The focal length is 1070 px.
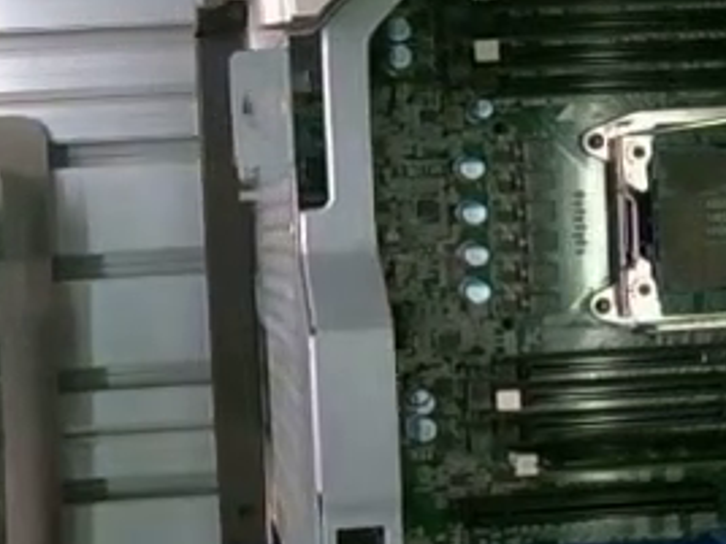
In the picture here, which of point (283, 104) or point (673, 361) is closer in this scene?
point (283, 104)

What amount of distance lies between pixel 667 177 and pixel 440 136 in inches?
3.10

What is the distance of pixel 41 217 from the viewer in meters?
0.359

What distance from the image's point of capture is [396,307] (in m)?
0.364

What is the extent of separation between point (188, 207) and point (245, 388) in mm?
67

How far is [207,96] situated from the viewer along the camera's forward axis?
1.164 feet

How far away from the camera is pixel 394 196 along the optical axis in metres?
0.363

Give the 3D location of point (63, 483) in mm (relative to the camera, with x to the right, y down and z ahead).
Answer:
(-106, 75, 368)

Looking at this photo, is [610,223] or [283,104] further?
[610,223]

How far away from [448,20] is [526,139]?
4.8 centimetres

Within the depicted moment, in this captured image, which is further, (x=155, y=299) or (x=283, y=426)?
(x=155, y=299)

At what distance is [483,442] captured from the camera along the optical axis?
1.215 ft

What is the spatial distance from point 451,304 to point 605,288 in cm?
5.3

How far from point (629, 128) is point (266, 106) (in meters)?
0.188

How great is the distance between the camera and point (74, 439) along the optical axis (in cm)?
36.8

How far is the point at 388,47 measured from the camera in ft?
1.182

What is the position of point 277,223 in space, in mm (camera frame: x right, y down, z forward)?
(-22, -13, 275)

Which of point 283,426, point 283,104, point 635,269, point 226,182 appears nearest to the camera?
point 283,104

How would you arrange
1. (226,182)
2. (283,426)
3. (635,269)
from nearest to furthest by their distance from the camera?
(283,426), (226,182), (635,269)

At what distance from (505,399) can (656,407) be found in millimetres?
60

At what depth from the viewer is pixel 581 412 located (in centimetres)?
37.4

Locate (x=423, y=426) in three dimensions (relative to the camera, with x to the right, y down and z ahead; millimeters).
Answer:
(19, 51, 361)

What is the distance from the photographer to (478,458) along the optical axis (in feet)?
1.216
